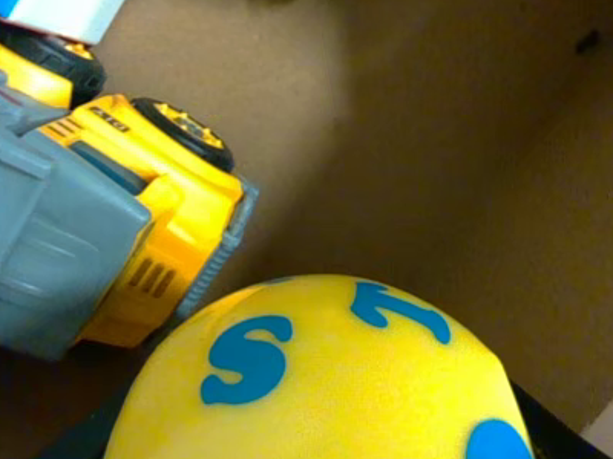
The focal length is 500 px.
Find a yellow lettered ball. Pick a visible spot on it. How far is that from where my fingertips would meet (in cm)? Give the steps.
Where the fingertips would meet: pixel (316, 371), depth ~ 9.5 cm
Yellow lettered ball: pixel (322, 375), depth ~ 6.5 cm
Forward = object depth - fingertip depth = 6.5 - 9.5 = -3.0 cm
Right of the fingertips ~ 0.1 cm
Down from the fingertips ~ -1.0 cm
Straight-line distance = sqrt(forward**2 + right**2 + down**2) = sqrt((-3.0)**2 + 0.1**2 + (-1.0)**2) = 3.2 cm
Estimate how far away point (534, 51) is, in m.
0.163
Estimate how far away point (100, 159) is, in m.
0.109
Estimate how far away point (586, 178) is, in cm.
12.9
